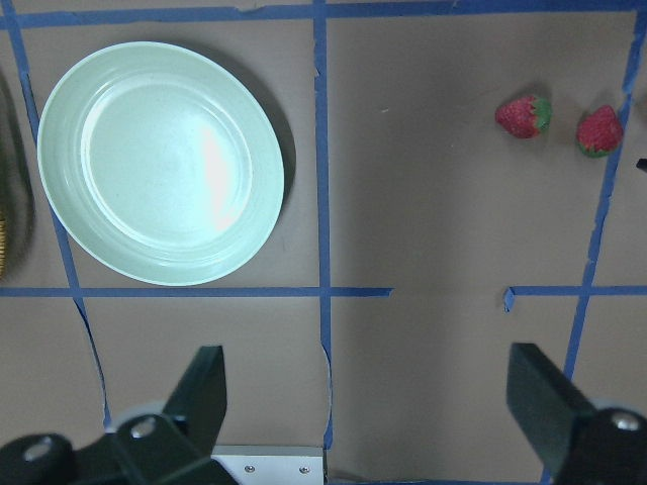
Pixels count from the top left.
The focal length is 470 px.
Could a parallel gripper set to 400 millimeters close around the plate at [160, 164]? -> Yes.
